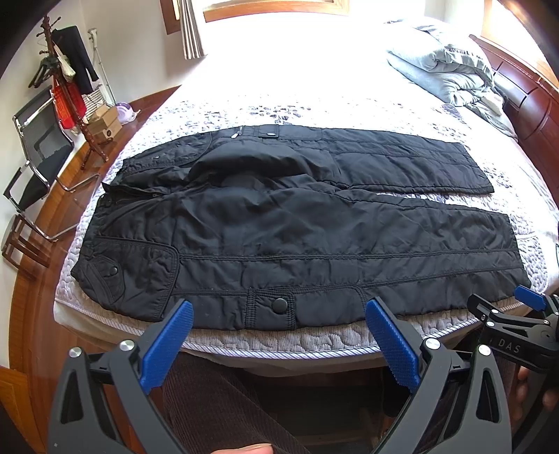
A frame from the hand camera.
Less than 40 cm between the lens and the spot at (101, 302)? (Y/N)
=> Y
Determine the additional camera distance of the spot at (287, 225) over the spot at (231, 357).
=> about 6 cm
What's nearer the camera in this picture, the spot at (247, 90) or the spot at (202, 269)?
=> the spot at (202, 269)
Tell me the distance from the camera to the spot at (237, 306).
=> about 24 cm
What's the range from the camera to the spot at (136, 353)?
=> about 6 cm
